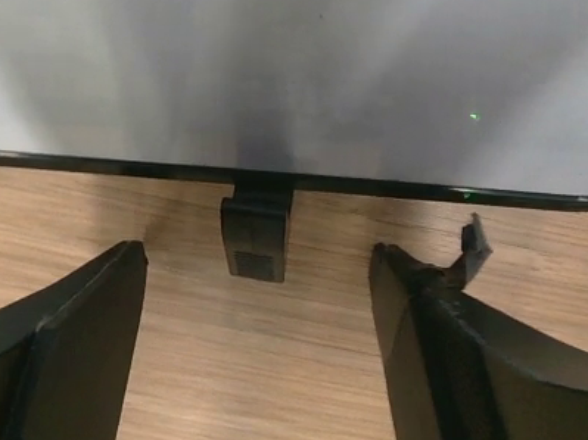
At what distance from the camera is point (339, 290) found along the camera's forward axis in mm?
158

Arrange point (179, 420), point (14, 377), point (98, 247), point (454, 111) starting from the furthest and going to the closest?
point (179, 420)
point (98, 247)
point (454, 111)
point (14, 377)

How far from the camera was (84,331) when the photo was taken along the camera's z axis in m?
0.102

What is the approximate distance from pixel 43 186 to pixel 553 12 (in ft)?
0.408

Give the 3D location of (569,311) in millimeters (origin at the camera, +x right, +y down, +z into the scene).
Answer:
(74, 24, 159)

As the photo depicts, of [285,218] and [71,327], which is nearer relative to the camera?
[71,327]

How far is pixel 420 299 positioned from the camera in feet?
0.359

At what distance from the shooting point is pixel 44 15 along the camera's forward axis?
93mm

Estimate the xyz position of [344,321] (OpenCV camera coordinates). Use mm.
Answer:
(14, 28, 162)

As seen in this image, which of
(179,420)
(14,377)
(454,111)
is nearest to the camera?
(14,377)

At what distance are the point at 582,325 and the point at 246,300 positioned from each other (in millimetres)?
91

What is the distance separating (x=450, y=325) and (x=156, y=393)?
10.9cm

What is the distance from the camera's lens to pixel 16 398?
0.249 feet

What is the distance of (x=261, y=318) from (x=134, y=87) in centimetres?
8.0

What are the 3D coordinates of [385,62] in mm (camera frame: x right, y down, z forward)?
(15, -26, 96)

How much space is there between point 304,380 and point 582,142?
100 mm

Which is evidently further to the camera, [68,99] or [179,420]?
[179,420]

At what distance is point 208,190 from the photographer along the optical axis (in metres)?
0.148

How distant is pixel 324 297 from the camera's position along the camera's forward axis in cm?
15.9

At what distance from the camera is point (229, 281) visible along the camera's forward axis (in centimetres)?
15.8

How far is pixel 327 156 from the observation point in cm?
11.5

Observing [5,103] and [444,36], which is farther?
[5,103]
